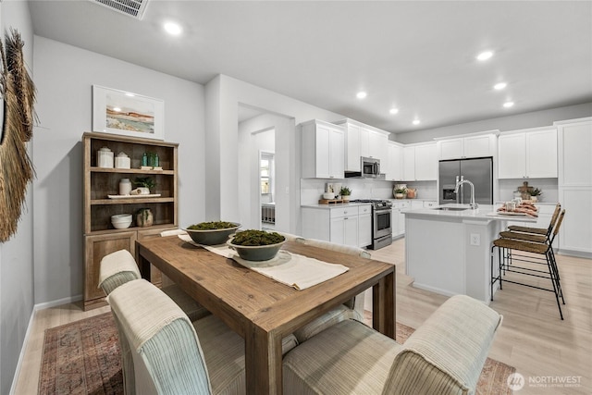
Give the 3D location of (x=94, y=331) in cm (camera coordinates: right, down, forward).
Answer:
(-164, 110, 212)

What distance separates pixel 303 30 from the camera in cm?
252

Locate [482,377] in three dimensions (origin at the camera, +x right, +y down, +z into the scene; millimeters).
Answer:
(1127, 1091, 1574)

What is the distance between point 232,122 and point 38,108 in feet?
6.22

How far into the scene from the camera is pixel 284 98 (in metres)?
4.20

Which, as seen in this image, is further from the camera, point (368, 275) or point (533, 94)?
point (533, 94)

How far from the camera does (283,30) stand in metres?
2.51

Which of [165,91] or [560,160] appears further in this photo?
[560,160]

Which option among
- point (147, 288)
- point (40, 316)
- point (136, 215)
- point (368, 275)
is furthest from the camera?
point (136, 215)

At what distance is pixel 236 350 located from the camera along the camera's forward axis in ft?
3.55

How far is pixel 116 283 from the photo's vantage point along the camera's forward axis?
1.07 metres

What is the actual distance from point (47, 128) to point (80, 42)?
3.03 feet

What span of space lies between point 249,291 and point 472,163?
5969mm

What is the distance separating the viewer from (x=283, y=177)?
4.73 m

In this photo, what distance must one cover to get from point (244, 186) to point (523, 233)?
190 inches

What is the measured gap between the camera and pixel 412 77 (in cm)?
356

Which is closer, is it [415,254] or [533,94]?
[415,254]

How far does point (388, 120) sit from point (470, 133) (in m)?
1.71

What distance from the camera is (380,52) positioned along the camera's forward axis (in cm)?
291

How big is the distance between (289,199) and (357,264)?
335 centimetres

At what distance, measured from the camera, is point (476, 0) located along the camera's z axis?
6.95 feet

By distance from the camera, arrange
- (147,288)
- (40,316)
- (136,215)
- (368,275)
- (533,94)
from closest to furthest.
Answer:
(147,288)
(368,275)
(40,316)
(136,215)
(533,94)

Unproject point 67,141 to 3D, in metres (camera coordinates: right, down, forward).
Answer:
(-2.32, -0.57, 2.65)
